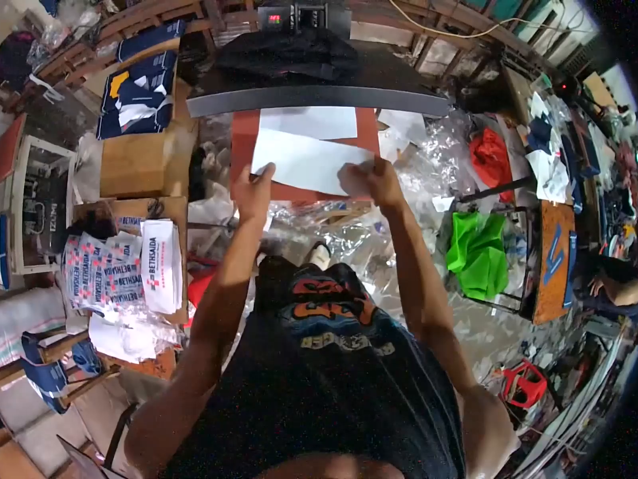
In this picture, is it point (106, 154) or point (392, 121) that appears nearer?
point (106, 154)

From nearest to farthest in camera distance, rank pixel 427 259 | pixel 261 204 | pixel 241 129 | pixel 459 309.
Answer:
1. pixel 427 259
2. pixel 261 204
3. pixel 241 129
4. pixel 459 309

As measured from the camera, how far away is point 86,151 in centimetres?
116.1

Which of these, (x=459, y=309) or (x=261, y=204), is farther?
(x=459, y=309)

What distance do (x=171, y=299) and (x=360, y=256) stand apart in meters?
1.071

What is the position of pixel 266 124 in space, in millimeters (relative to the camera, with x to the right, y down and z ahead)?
(-130, -300, 580)

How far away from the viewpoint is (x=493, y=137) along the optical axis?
117.6 centimetres

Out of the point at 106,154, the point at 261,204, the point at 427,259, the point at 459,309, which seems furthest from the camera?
the point at 459,309

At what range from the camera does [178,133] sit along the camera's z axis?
1033mm

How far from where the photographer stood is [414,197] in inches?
57.71

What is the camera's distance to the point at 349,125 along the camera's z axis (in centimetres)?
59.3

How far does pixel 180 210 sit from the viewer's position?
2.072 ft

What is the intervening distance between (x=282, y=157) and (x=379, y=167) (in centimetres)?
19.7

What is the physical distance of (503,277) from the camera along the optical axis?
1.370m

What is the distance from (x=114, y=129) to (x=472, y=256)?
2056 millimetres

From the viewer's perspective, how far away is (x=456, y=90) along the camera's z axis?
1382 millimetres

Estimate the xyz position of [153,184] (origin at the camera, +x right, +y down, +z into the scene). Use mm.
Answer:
(-654, -222, 798)

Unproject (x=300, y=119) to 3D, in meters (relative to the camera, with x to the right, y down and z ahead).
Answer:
(-0.040, -0.311, 0.585)

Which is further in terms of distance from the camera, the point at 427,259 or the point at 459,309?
the point at 459,309

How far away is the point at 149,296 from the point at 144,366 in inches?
12.33

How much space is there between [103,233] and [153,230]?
0.883 ft

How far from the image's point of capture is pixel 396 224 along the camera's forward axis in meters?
0.440

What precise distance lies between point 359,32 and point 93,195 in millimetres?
2392
